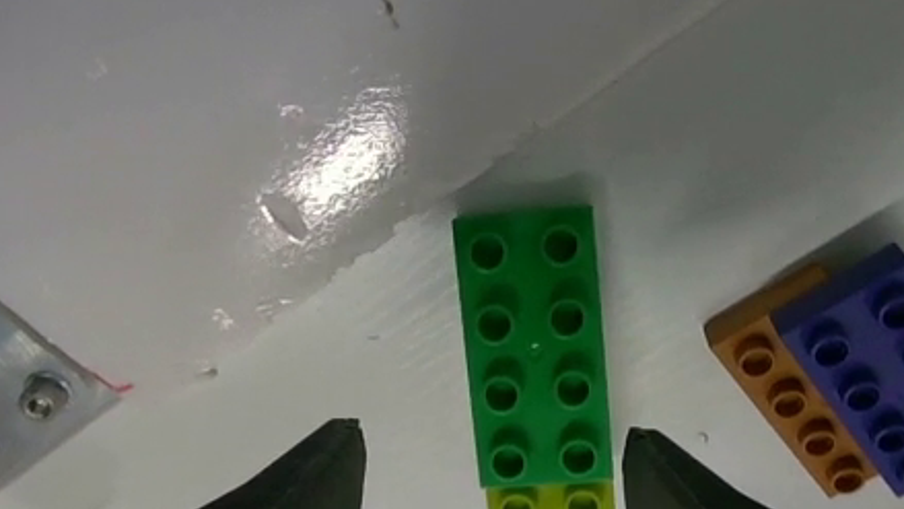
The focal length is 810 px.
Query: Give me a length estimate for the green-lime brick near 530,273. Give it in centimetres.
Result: Roughly 6.3 cm.
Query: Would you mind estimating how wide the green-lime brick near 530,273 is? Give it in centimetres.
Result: Roughly 3.1 cm.
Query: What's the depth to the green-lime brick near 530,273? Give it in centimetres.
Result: Roughly 17.9 cm.
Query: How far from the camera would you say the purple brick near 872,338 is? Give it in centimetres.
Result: Roughly 17.9 cm.
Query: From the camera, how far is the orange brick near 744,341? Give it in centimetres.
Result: Roughly 19.1 cm.
